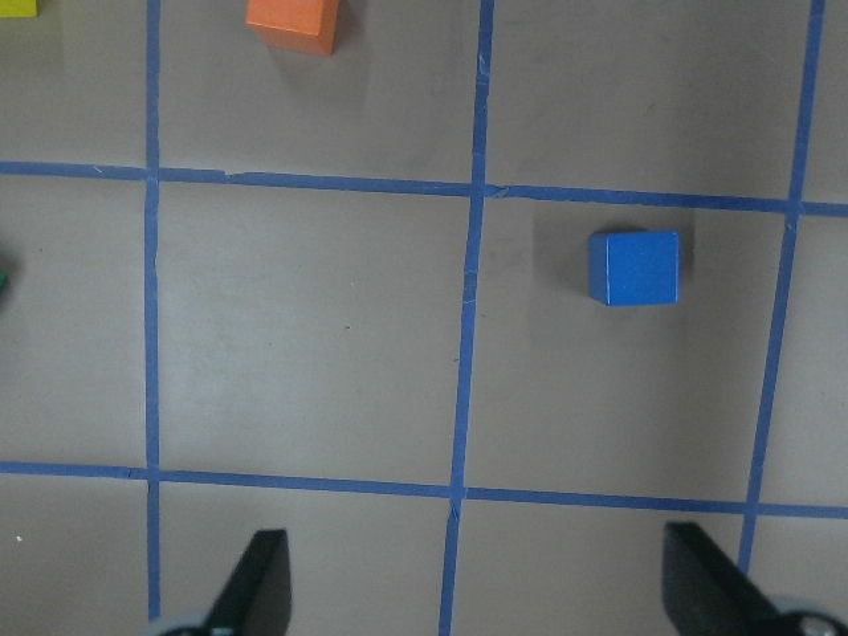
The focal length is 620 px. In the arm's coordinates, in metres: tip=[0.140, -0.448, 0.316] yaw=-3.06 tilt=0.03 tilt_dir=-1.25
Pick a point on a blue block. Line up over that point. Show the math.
Blue block: pixel (634, 265)
Spot straight below the gripper: (449, 364)
Gap right in the image ≈ 0.125 m
Gap up in the image ≈ 0.072 m
Image right, in the arm's axes = (cos(yaw), sin(yaw)) = (cos(-3.06), sin(-3.06)) = (-0.997, -0.082)
Image up, in the arm's axes = (-sin(yaw), cos(yaw)) = (0.082, -0.997)
Move = gap right × image right + gap up × image up = 0.125 × (-0.997, -0.082) + 0.072 × (0.082, -0.997) = (-0.119, -0.082) m
Target = tip + move = (0.140, -0.448) + (-0.119, -0.082) = (0.021, -0.530) m
Distance to move = √((-0.119)² + (-0.082)²) = 0.145 m
Lined up to begin with (within 0.02 m)? 0.145 ≥ 0.02, so no
